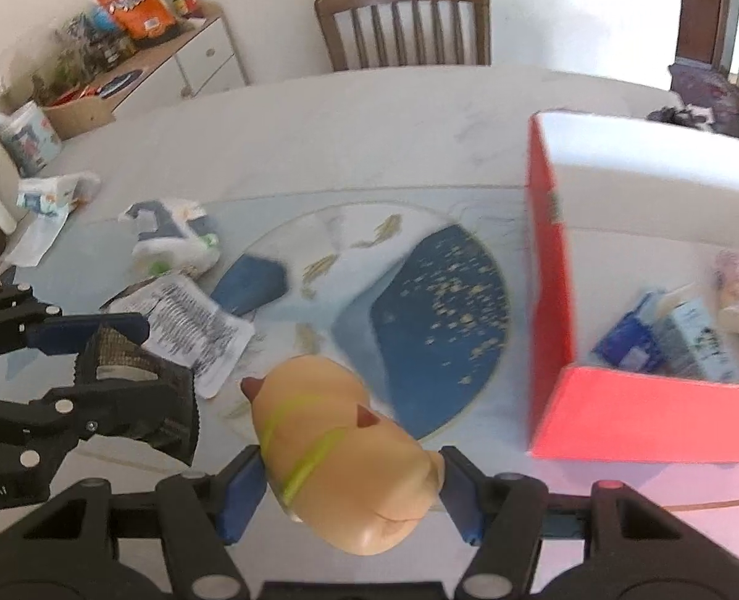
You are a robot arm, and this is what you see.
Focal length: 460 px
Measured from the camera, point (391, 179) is 447 mm away.
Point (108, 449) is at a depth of 306 mm.
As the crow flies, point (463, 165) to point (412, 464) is 385 mm.
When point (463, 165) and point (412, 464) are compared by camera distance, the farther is point (463, 165).
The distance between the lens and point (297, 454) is 119 mm.
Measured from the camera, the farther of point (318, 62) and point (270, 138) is point (318, 62).
